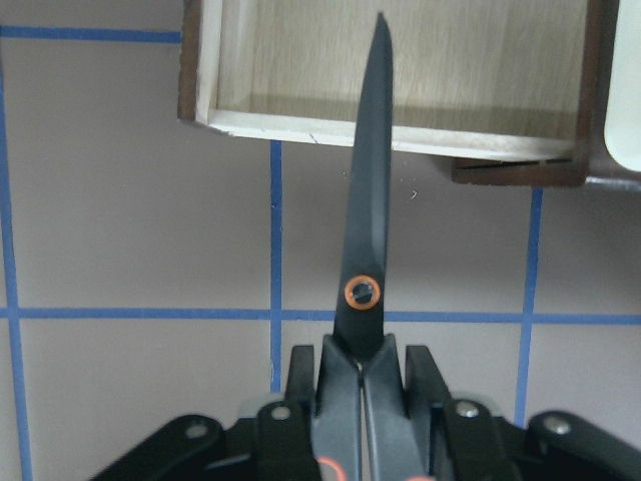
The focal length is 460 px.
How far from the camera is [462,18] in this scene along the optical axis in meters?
0.303

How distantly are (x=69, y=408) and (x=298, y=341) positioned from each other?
0.729 ft

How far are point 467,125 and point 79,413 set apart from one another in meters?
0.419

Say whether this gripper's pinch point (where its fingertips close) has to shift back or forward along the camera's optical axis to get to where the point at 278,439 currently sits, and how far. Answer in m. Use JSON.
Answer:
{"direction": "back", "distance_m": 0.060}

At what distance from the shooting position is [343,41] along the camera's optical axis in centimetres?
30.5

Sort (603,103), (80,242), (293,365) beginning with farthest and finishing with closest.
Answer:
(80,242), (603,103), (293,365)

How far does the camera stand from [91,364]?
425 mm

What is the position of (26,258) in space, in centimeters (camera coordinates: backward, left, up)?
(-41.3, 26.7, -1.7)

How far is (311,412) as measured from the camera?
5.00 inches

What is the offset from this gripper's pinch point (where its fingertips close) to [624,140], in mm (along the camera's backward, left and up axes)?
(-67, -136, 107)

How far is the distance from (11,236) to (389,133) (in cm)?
40.3

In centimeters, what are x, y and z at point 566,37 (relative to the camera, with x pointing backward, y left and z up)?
(-30.3, -15.9, 13.3)

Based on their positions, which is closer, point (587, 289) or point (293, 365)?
point (293, 365)

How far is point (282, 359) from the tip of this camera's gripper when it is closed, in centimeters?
27.9

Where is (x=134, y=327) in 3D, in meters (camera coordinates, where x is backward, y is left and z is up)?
(-0.422, 0.173, -0.080)

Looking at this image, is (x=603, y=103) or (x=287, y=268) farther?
(x=287, y=268)

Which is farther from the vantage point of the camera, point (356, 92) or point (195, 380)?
point (195, 380)

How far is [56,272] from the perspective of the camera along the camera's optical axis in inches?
16.33

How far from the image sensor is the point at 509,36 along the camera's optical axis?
304mm

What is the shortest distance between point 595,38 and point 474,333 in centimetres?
27.7

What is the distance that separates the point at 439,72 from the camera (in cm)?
30.6

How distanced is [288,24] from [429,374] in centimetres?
25.2

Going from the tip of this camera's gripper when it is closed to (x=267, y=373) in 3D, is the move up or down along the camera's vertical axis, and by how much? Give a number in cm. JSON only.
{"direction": "down", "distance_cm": 6.6}

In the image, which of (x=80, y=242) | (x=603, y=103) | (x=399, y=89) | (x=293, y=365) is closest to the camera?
(x=293, y=365)

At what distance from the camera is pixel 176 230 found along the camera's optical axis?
41.4 cm

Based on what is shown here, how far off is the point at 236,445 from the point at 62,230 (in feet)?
1.225

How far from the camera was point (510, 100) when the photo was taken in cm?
30.8
